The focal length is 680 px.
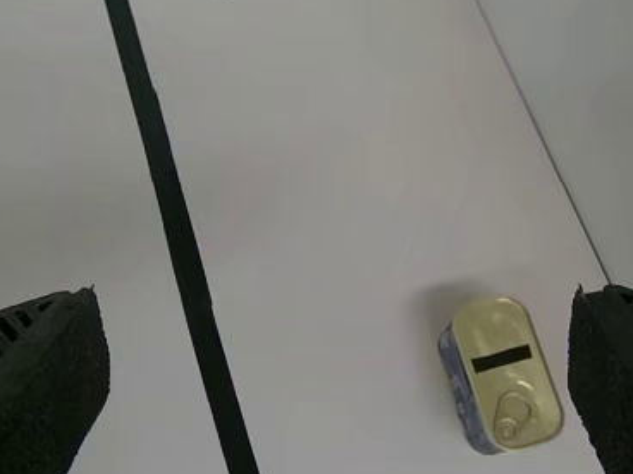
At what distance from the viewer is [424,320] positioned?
488 millimetres

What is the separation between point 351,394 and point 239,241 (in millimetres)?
136

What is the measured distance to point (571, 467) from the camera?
45.4cm

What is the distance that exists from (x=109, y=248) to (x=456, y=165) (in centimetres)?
27.4

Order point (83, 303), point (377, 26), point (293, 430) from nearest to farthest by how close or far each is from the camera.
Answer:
point (83, 303)
point (293, 430)
point (377, 26)

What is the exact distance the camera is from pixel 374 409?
0.46m

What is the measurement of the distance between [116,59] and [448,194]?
0.28 metres

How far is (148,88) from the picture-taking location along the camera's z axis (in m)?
0.54

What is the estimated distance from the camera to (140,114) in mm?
533

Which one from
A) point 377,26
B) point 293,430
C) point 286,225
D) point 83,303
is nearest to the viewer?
point 83,303

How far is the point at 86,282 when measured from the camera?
0.47 meters

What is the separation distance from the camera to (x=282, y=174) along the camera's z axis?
525mm

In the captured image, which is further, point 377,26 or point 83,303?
point 377,26

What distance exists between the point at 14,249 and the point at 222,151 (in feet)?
0.52

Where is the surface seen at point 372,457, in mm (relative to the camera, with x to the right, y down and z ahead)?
(37, 147, 443)

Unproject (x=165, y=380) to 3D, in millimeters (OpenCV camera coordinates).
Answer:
(-98, 94, 451)

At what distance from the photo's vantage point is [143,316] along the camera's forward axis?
18.38 inches

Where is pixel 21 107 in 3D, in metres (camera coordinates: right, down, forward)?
(-0.216, -0.095, 0.524)

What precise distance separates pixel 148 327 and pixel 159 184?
109mm

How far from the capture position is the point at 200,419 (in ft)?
1.45

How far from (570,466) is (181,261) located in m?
0.31

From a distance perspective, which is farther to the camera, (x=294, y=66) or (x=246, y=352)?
(x=294, y=66)

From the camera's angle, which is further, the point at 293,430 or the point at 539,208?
the point at 539,208
